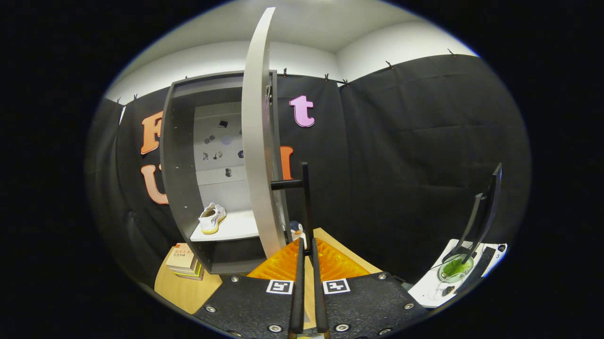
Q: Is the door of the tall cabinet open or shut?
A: The cabinet door is open.
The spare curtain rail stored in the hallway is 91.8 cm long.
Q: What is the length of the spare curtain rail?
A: 91.8 cm
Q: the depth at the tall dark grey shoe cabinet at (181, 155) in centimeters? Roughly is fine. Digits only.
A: 43
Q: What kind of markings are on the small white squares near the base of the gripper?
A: They have blocky black-and-white patterns, like printed marker tags.
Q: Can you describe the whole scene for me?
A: A wide fisheye view shows a tall grey cabinet with a white shoe on a shelf, standing in front of black curtains decorated with large colourful letters. A stack of books sits on a light wooden surface to the left, and something bright green rests on a white surface to the right. Dark gripper parts reach in from the bottom of the picture.
